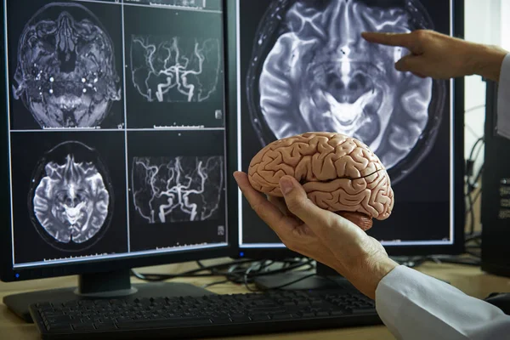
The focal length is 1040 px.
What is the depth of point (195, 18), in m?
1.558
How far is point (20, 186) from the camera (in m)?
1.413
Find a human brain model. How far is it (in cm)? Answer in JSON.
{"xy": [328, 175], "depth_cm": 124.9}
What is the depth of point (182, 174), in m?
1.546
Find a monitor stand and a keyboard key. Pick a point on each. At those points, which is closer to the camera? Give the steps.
Monitor stand: pixel (303, 282), depth ≈ 163.6 cm
Keyboard key: pixel (163, 323), depth ≈ 130.4 cm
Compare the depths: 130.4 < 163.6
Closer: keyboard key
